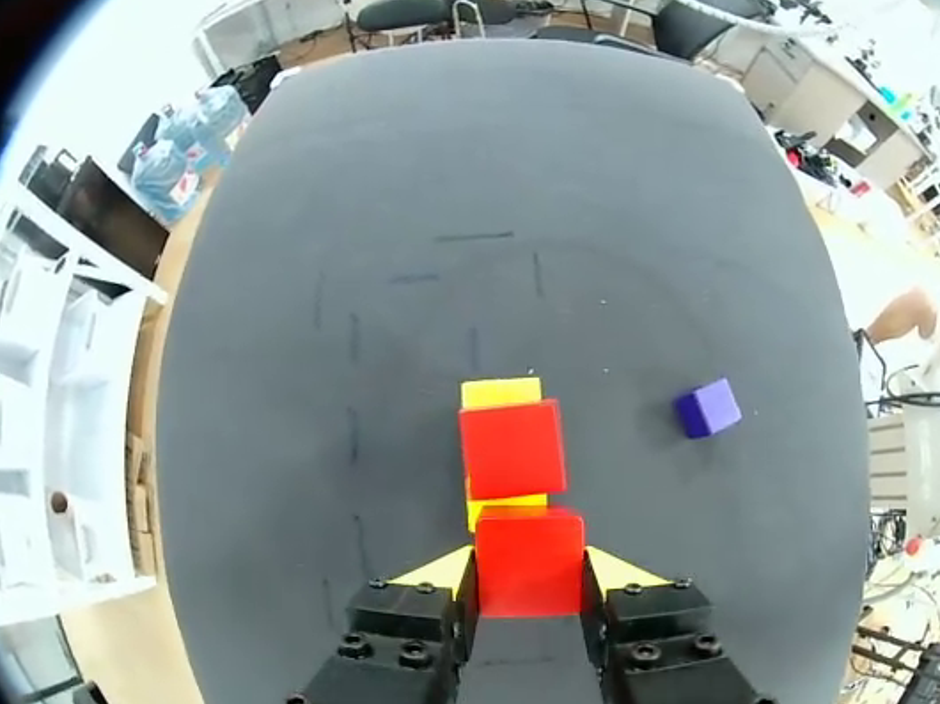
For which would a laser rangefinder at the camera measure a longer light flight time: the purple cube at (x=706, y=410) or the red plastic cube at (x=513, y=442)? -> the purple cube
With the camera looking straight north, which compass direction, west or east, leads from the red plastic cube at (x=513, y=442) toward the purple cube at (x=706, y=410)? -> east
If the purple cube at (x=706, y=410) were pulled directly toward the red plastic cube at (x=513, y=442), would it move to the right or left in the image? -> left
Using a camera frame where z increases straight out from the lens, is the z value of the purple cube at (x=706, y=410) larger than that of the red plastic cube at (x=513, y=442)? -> yes
